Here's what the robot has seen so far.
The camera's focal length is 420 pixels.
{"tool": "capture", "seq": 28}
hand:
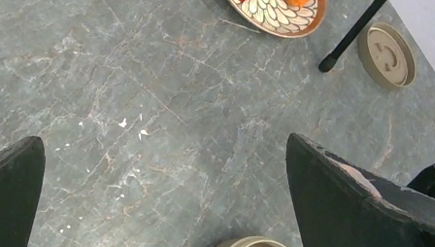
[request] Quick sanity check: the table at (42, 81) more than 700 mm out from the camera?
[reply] Nope
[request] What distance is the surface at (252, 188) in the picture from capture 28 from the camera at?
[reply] Approx. 513 mm
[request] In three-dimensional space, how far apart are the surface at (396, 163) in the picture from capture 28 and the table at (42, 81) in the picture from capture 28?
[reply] Approx. 531 mm
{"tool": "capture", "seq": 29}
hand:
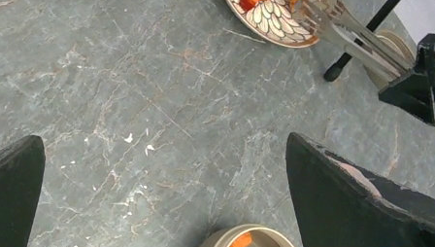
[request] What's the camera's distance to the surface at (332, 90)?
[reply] Approx. 637 mm
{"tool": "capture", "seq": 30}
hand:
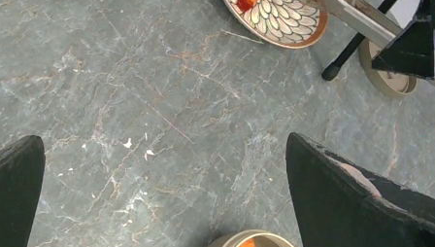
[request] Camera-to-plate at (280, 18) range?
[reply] Approx. 601 mm
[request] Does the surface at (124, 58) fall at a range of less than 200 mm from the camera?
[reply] Nope
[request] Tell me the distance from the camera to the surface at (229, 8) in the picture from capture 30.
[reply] Approx. 512 mm
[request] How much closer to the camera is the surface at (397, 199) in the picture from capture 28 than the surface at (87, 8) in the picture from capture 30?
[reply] 347 mm
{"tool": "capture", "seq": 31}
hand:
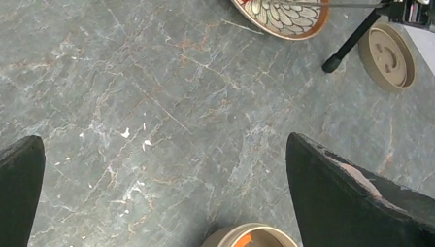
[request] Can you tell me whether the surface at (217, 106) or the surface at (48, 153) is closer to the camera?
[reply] The surface at (48, 153)
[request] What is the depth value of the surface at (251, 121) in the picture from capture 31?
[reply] Approx. 520 mm
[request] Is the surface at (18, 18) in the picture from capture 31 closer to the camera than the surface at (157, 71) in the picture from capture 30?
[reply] Yep
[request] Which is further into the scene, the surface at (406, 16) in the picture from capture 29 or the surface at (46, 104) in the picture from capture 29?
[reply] The surface at (406, 16) in the picture from capture 29
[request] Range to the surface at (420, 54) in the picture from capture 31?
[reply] Approx. 810 mm
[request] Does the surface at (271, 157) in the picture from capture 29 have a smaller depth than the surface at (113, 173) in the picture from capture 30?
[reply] Nope
